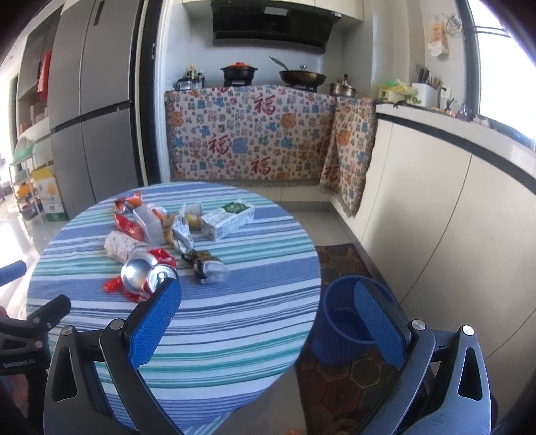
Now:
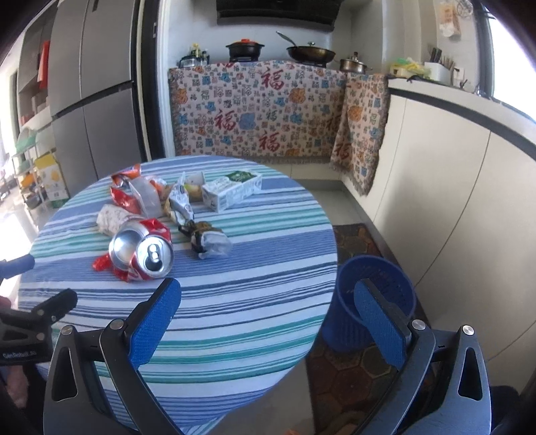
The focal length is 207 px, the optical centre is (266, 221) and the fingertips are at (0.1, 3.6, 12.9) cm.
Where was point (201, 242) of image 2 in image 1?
[203, 270]
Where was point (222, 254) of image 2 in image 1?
[221, 280]
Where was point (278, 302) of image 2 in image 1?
[269, 320]
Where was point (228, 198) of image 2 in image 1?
[224, 228]
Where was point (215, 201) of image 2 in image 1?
[213, 231]
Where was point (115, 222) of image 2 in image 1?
[122, 249]
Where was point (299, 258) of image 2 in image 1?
[288, 282]
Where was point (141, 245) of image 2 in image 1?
[151, 273]
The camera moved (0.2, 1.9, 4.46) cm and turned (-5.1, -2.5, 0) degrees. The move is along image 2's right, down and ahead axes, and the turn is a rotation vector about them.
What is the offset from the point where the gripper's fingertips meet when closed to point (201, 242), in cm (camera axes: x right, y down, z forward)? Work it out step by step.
In image 1: (203, 270)
Lens distortion: too large to triangulate
Estimated depth ≈ 24.5 cm
Right of the camera ≈ -7.9 cm
Down from the camera ≈ 2.6 cm
Offset = (right, down, depth) - fingertips = (-7.9, 2.6, 24.5) - (0.1, 3.6, 12.9) = (-8.0, -1.0, 11.6) cm
Would closing now pinch that exact spot? no
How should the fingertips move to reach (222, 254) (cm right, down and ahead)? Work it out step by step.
In image 1: (221, 280)
Lens distortion: small
Without the rotation = (221, 280) rotated by (5.1, 2.5, 0) degrees = (231, 260)
Parallax in x = 231 - 222 = 9 px, too small to triangulate
Estimated depth ≈ 26.6 cm
Right of the camera ≈ -5.8 cm
Down from the camera ≈ 4.5 cm
Offset = (right, down, depth) - fingertips = (-5.8, 4.5, 26.6) - (0.1, 3.6, 12.9) = (-5.9, 0.9, 13.7) cm
Would closing now pinch that exact spot? no
